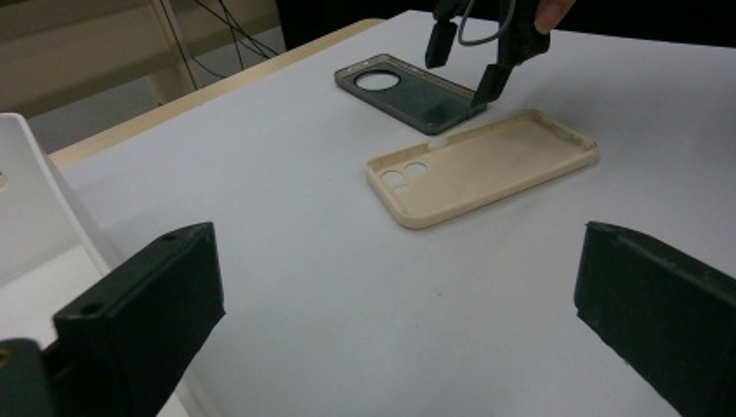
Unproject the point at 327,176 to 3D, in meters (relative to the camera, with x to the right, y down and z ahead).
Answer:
(-0.032, -0.026, 0.309)

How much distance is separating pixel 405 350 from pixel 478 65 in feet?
1.189

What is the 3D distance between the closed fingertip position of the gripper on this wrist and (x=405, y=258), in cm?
12.7

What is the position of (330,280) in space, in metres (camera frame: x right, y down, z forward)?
(-0.022, 0.044, 0.228)

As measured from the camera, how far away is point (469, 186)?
28.0 centimetres

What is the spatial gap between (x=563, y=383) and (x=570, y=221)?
0.370 feet

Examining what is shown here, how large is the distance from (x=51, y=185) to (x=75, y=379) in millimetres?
143

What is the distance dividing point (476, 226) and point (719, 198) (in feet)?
0.538

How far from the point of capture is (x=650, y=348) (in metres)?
0.073

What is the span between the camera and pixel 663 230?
234mm

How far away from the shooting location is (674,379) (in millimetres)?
68

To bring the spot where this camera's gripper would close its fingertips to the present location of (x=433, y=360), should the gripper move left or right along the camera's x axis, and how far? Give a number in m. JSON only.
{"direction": "right", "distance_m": 0.022}

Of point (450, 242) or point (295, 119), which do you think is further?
point (295, 119)

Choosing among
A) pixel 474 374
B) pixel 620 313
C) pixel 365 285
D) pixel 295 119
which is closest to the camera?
pixel 620 313

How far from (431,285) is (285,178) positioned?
0.157 m

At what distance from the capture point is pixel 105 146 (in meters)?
0.421

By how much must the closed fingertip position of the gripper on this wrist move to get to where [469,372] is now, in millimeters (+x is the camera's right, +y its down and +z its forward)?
(39, 72, 67)

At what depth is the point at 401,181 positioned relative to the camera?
29.3 cm

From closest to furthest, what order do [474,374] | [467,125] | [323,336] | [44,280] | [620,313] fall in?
[620,313] → [474,374] → [323,336] → [44,280] → [467,125]

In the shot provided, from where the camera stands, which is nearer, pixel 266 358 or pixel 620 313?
pixel 620 313

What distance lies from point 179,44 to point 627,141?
5.377 ft

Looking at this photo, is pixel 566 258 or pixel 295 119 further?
pixel 295 119

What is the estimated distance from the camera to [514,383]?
0.174 m

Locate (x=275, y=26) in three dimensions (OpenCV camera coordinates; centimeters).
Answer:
(-41.9, -83.3, 172.1)

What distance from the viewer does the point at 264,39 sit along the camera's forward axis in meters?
1.719

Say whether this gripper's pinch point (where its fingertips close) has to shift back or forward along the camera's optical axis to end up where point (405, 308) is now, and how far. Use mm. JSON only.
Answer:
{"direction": "forward", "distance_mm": 97}

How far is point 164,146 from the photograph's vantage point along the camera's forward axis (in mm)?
370
